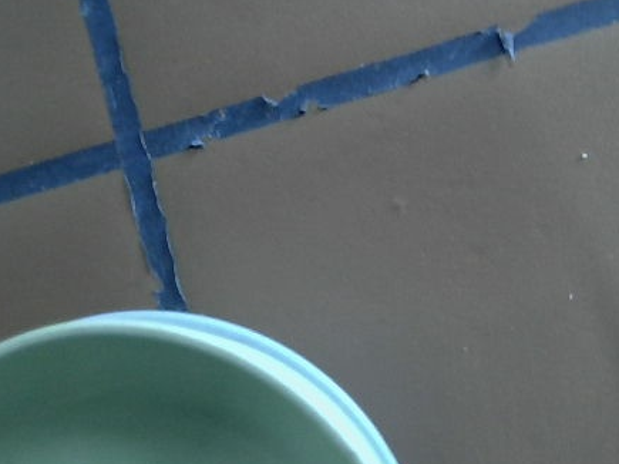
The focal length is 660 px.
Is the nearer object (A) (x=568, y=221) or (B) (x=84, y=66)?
(A) (x=568, y=221)

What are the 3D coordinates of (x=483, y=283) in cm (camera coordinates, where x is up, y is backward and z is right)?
(-1.6, -20.5, 5.5)

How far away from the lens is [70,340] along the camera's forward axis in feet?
0.572

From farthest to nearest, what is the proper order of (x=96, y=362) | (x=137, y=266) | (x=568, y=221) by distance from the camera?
1. (x=137, y=266)
2. (x=568, y=221)
3. (x=96, y=362)

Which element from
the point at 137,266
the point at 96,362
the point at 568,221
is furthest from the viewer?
the point at 137,266

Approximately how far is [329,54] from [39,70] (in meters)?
0.100

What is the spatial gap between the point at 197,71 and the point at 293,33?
3.5 centimetres

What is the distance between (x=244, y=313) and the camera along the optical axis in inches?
8.54

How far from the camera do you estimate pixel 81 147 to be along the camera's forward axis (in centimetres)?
22.6

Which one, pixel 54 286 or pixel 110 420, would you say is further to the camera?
pixel 54 286

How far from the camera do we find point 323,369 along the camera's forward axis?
21.3cm

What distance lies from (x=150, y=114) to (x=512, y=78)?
0.119 meters

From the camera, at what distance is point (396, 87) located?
21.0cm

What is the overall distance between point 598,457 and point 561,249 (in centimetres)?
6.5

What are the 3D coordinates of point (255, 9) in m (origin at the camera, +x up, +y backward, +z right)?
(0.074, -0.217, -0.018)

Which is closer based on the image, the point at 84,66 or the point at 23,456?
the point at 23,456

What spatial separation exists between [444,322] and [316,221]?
0.171 feet

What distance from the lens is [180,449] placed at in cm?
19.6

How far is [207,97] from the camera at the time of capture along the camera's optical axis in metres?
0.219

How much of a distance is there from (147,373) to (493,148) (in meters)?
0.123

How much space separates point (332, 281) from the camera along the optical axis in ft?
0.697

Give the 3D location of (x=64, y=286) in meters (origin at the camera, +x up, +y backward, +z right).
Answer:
(-0.018, -0.226, -0.081)

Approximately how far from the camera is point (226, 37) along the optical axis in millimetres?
219
